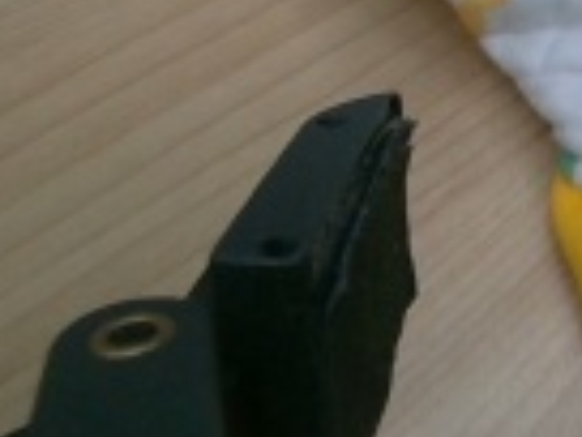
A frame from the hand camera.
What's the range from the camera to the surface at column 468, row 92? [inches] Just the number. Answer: 7.5
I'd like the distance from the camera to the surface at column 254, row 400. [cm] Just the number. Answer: 7.7
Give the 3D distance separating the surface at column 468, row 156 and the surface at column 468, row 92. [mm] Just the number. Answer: 16
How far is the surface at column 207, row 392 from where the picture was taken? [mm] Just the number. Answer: 66
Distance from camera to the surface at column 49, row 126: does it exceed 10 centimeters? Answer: yes
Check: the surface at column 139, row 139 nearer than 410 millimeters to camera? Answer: yes
